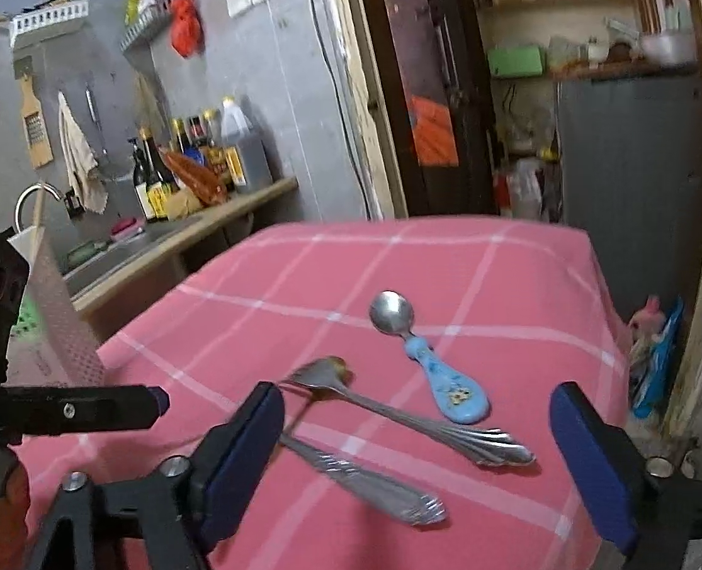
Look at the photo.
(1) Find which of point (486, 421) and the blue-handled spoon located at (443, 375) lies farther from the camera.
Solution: blue-handled spoon located at (443, 375)
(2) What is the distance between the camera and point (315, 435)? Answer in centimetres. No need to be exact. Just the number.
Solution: 19
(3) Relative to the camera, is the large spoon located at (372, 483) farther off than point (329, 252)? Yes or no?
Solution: no
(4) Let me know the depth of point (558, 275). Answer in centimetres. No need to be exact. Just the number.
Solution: 25
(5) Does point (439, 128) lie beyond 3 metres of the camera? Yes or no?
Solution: no
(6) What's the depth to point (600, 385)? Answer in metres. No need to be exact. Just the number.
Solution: 0.16
